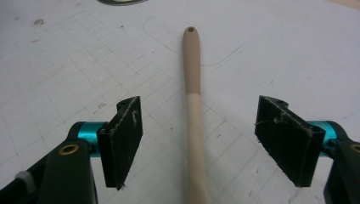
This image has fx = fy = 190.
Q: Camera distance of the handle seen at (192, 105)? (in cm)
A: about 18.0 cm
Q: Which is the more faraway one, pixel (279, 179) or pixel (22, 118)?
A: pixel (22, 118)
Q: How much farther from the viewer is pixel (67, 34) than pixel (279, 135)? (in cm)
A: about 20.3 cm
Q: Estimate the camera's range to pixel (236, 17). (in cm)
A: about 27.1 cm
